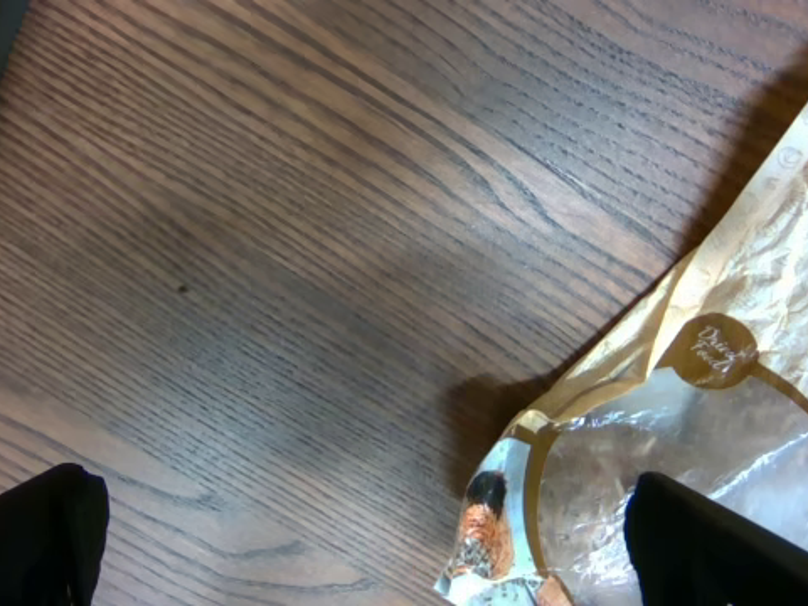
left or right from the gripper to the brown snack bag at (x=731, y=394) - Right.
